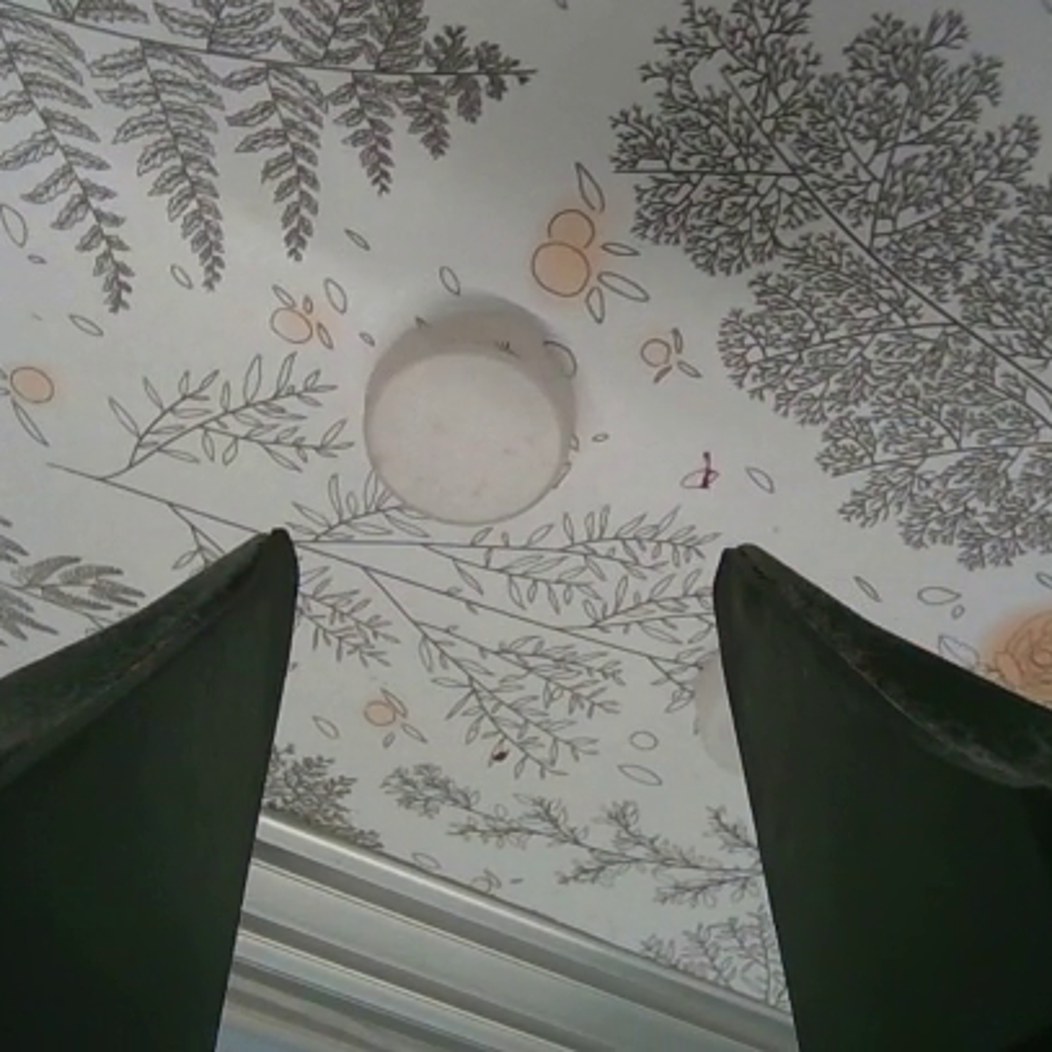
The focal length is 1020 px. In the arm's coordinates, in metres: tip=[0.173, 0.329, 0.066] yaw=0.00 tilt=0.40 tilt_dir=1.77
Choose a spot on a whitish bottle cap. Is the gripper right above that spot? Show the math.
Whitish bottle cap: at (471, 430)
Where the gripper would land: (524, 427)
Offset right in the picture: about -0.010 m
Offset up in the picture: about -0.001 m
Picture right, in the arm's axes = (cos(yaw), sin(yaw)) = (cos(0.00), sin(0.00)) = (1.000, 0.000)
Picture up, in the arm's axes = (-sin(yaw), cos(yaw)) = (0.000, 1.000)
Move = offset right * picture right + offset up * picture up = -0.010 * (1.000, 0.000) + (-0.001) * (0.000, 1.000) = (-0.010, -0.001) m
New position = tip + move = (0.173, 0.329) + (-0.010, -0.001) = (0.163, 0.328) m
Distance to move = sqrt((-0.010)^2 + (-0.001)^2) = 0.010 m
Lined up (within 0.02 m)? 0.010 < 0.02, so yes
